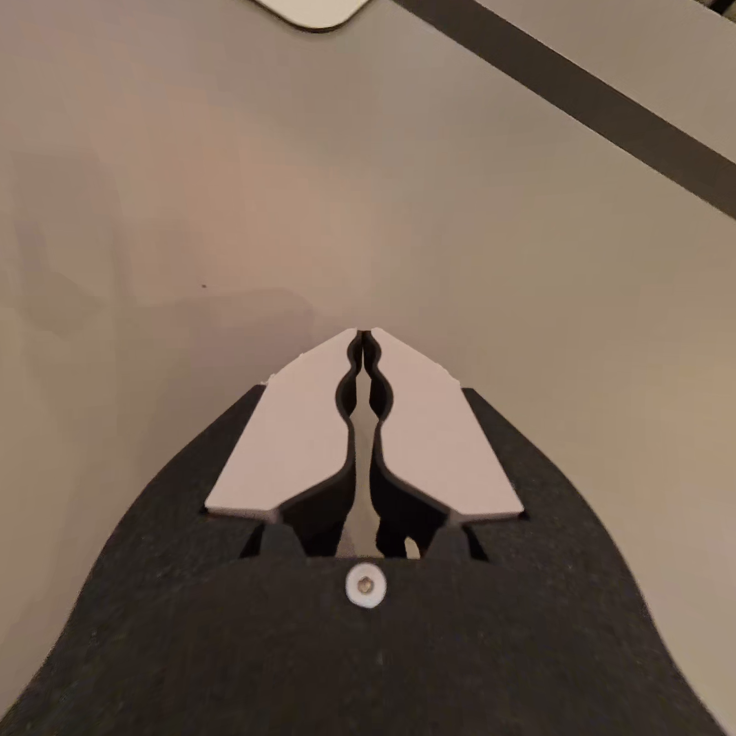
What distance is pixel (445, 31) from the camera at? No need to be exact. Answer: Somewhere near 24 cm.
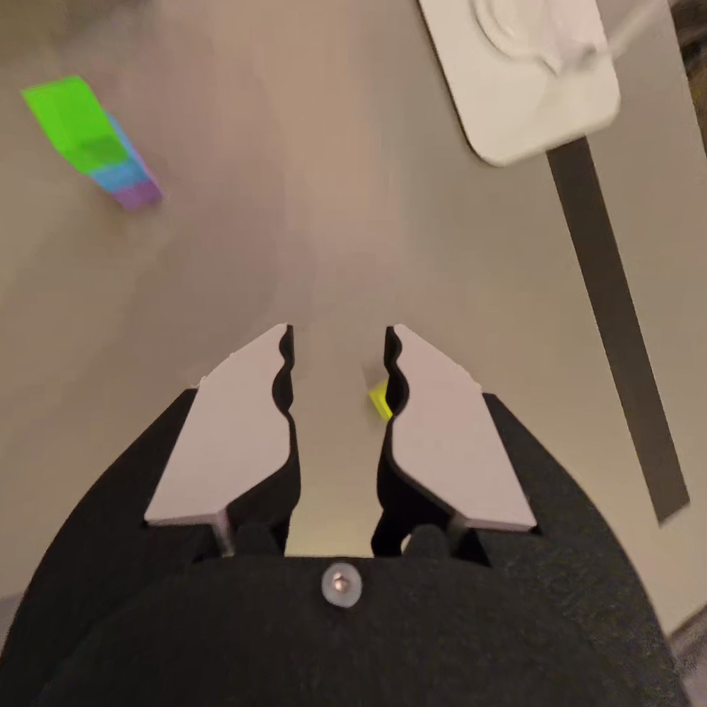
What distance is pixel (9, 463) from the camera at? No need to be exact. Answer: Somewhere near 20 cm.
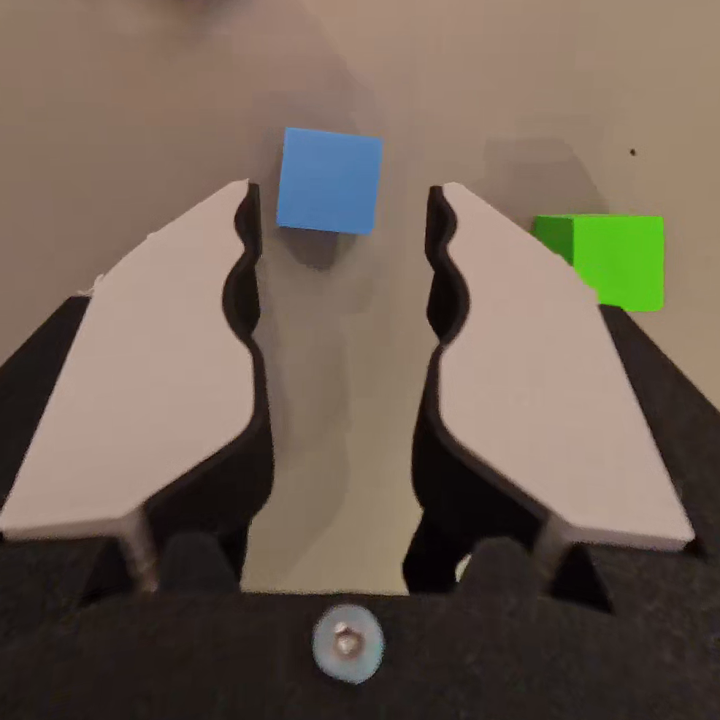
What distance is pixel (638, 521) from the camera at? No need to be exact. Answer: Somewhere near 7 cm.
